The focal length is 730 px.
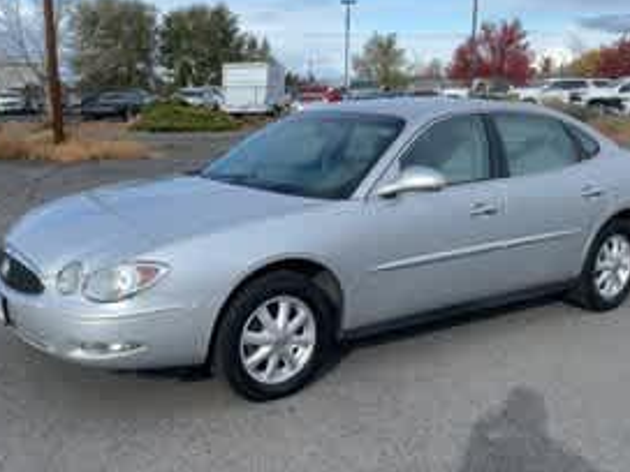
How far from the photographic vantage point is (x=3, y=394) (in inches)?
146

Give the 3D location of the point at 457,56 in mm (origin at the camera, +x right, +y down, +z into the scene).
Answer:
(11010, -14147, 59033)

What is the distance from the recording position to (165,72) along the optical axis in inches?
2495

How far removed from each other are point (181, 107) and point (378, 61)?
5184 cm

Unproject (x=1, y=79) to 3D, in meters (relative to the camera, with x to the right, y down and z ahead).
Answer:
(-21.87, -10.93, 48.46)

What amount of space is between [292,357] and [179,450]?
807mm

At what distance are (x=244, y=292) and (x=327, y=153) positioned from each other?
1258mm

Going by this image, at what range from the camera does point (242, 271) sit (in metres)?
3.47

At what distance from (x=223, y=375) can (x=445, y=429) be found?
1096 mm

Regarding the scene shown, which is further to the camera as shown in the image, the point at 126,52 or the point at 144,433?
the point at 126,52

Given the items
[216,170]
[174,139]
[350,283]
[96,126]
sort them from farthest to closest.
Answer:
[96,126]
[174,139]
[216,170]
[350,283]

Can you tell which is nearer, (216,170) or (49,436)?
(49,436)

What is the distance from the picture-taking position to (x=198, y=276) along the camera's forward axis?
11.0 feet

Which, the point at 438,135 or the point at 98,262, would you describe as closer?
the point at 98,262

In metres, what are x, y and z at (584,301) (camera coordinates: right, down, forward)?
(1.89, 0.47, 5.41)

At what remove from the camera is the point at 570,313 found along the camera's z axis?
17.8 feet

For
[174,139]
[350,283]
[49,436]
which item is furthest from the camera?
[174,139]

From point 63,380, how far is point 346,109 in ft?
8.22

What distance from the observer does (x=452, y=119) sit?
14.9ft

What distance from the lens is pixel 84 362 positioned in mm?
3333

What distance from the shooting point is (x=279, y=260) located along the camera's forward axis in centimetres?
359

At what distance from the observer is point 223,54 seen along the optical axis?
65.9 metres

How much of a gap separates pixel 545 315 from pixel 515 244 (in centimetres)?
94
